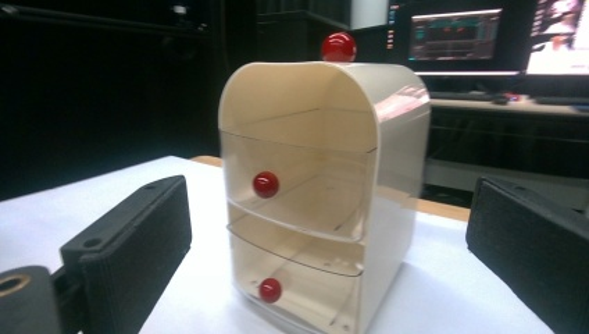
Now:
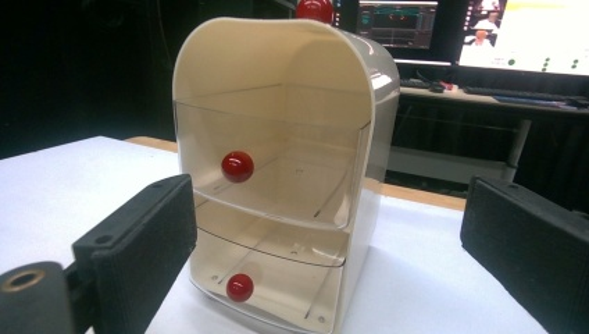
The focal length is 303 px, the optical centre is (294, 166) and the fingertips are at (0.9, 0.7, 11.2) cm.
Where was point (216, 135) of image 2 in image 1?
[253, 158]
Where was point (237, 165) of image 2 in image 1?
[265, 183]
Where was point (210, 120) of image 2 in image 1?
[248, 145]
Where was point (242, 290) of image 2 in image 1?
[271, 292]
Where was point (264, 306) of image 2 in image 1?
[294, 311]
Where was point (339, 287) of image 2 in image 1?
[357, 295]
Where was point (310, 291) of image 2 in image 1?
[337, 301]
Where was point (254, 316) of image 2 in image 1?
[286, 319]
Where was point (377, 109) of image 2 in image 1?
[387, 134]
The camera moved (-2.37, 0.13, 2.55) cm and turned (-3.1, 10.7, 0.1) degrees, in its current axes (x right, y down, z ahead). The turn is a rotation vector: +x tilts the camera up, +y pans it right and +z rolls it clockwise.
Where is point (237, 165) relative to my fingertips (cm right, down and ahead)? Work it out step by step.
Same point in image 1: (265, 183)
Lens distortion: small
Without the rotation = (265, 183) rotated by (3.1, -10.7, -0.1) degrees = (206, 167)
Disparity in x = 206 - 237 = -31 px
Pixels from centre = 206 - 294 = -88 px
Depth = (focal length * move right - pixels from centre * move ahead) / disparity = (303 * (-2.37) - (-88) * 2.55) / (-31) = (-718.11 - (-224.4)) / (-31) = -493.71 / (-31) = 15.9 cm
Right of the camera = (x - centre x) * depth / focal length = (237 - 294) * 15.9 / 303 = -3.0 cm
Down from the camera = (y - centre y) * depth / focal length = (165 - 166) * 15.9 / 303 = -0.1 cm
From the fingertips = (right, down, depth) - fingertips = (-3.0, -0.1, 15.9) - (0.9, 0.7, 11.2) = (-3.9, -0.8, 4.7) cm
If I closed now, would that point be between the fingertips? no
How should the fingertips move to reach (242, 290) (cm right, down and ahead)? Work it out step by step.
Same point in image 1: (271, 292)
Lens distortion: small
Without the rotation = (271, 292) rotated by (3.1, -10.7, -0.1) degrees = (214, 277)
Disparity in x = 214 - 242 = -28 px
Pixels from centre = 214 - 294 = -80 px
Depth = (focal length * move right - pixels from centre * move ahead) / disparity = (303 * (-2.37) - (-80) * 2.55) / (-28) = (-718.11 - (-204)) / (-28) = -514.11 / (-28) = 18.4 cm
Right of the camera = (x - centre x) * depth / focal length = (242 - 294) * 18.4 / 303 = -3.2 cm
Down from the camera = (y - centre y) * depth / focal length = (290 - 166) * 18.4 / 303 = 7.5 cm
From the fingertips = (right, down, depth) - fingertips = (-3.2, 7.5, 18.4) - (0.9, 0.7, 11.2) = (-4.1, 6.8, 7.2) cm
If I closed now, would that point be between the fingertips? no
